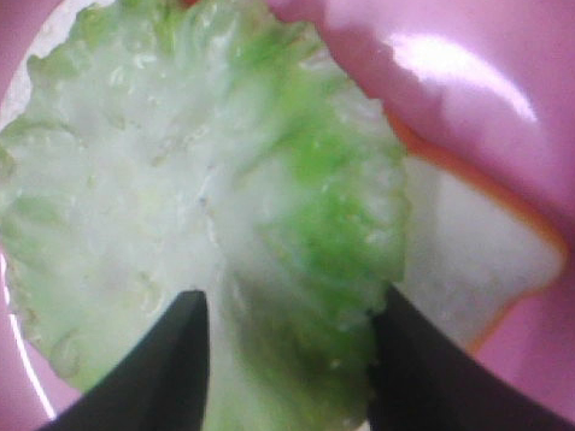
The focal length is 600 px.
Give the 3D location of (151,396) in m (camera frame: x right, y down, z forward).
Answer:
(-0.018, 0.024, 0.081)

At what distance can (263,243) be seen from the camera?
119mm

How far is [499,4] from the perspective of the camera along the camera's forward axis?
0.399ft

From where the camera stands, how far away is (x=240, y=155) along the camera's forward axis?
12.5cm

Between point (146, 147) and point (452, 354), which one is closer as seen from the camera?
point (452, 354)

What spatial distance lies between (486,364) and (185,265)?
76mm

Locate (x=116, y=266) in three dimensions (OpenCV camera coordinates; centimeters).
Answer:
(-4.2, 1.2, 14.7)

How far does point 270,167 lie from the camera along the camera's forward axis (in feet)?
0.391

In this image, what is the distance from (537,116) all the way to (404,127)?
28 mm

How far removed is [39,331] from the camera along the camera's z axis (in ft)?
0.523

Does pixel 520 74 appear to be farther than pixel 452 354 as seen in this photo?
Yes

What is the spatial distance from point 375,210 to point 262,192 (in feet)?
0.075

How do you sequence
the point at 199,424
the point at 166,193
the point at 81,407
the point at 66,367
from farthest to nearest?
the point at 66,367 > the point at 166,193 > the point at 199,424 > the point at 81,407

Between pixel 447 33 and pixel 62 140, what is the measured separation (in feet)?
0.317

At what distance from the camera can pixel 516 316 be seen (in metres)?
0.144

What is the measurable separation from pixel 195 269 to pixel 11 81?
0.286 feet

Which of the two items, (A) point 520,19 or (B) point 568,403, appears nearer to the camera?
(A) point 520,19

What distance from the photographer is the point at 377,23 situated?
0.140 meters

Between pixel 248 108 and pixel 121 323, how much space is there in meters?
0.064

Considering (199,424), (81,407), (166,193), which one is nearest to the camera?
(81,407)

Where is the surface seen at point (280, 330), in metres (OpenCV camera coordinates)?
(-0.001, 0.022, 0.118)

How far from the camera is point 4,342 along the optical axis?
191mm

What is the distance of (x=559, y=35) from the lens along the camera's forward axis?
0.115 metres
